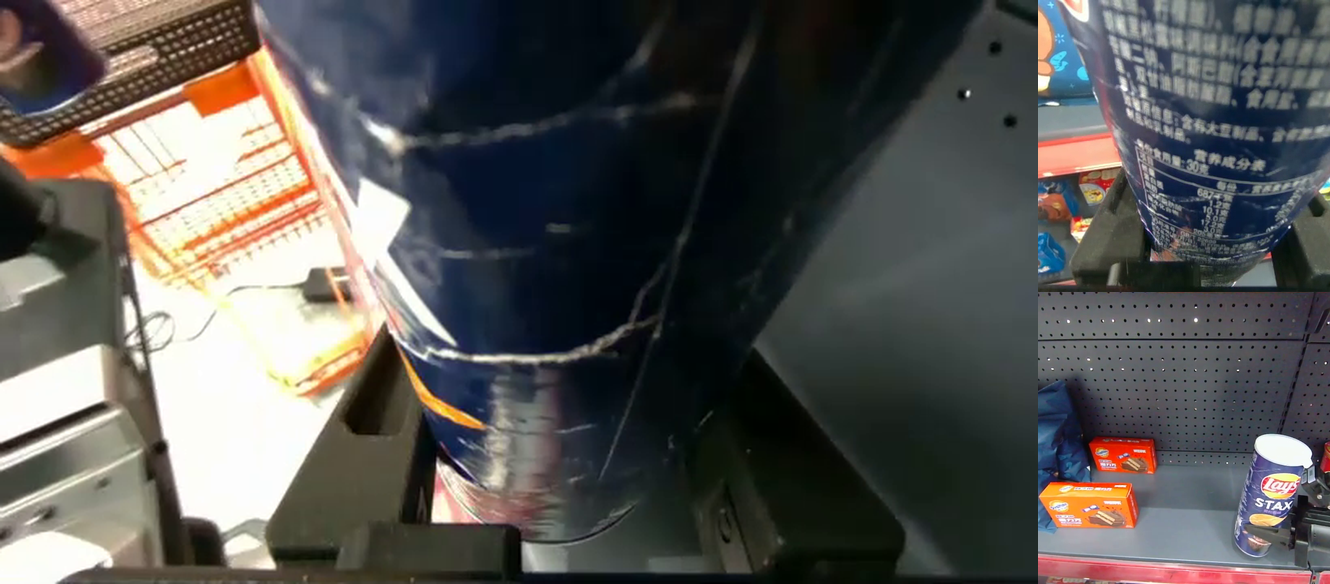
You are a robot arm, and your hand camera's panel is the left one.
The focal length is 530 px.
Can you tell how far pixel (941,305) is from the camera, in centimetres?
23.5 centimetres
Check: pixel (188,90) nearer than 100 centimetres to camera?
yes
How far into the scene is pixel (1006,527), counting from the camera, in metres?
0.187 metres
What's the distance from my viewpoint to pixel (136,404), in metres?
0.369 metres
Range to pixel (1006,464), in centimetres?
19.8 centimetres
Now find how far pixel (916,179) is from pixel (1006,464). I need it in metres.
0.142 metres
